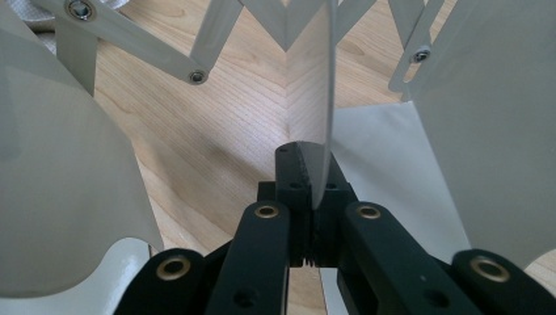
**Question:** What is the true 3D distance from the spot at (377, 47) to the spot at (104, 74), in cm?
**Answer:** They're about 21.3 cm apart.

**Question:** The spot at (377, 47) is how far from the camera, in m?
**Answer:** It's roughly 0.224 m from the lens.

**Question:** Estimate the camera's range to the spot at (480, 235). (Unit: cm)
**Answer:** I'd estimate 14.8 cm.

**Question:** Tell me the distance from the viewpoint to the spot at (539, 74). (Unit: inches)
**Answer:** Close to 3.8 in.

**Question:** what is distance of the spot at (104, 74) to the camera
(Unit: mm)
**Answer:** 218 mm.

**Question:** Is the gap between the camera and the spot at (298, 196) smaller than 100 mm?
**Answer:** yep

